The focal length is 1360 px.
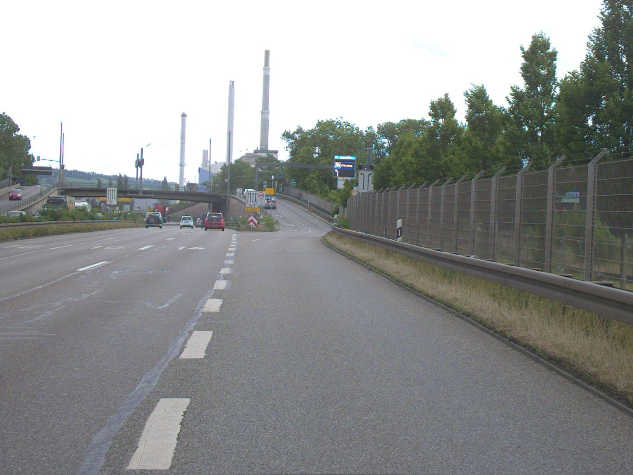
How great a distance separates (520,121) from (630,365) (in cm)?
2496

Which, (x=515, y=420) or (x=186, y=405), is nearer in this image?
(x=515, y=420)

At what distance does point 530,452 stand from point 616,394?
7.72ft

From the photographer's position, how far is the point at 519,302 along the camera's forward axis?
18.8 m

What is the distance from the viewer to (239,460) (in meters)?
8.40

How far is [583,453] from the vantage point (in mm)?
8626

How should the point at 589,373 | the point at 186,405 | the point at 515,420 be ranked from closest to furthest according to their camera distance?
the point at 515,420 < the point at 186,405 < the point at 589,373

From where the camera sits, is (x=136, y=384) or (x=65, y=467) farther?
(x=136, y=384)

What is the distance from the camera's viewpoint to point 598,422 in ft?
32.5

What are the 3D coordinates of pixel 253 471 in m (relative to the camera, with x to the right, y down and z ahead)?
(-0.37, 1.38, 8.05)

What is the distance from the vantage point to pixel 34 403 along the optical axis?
10.7m

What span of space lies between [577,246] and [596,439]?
10156 millimetres

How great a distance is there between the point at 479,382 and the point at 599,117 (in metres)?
16.4

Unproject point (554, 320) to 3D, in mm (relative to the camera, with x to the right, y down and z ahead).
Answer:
(2835, 977, 16136)

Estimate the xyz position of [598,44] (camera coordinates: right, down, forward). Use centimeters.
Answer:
(584, -396, 2802)

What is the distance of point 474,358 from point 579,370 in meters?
2.05

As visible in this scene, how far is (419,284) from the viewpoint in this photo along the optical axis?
26.4 metres

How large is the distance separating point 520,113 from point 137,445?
28.4m

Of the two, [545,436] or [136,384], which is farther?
[136,384]

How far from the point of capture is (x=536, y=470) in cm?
808

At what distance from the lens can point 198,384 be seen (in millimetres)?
12025

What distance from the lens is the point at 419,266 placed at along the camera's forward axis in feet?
106

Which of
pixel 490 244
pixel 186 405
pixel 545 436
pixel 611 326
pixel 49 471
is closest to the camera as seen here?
pixel 49 471
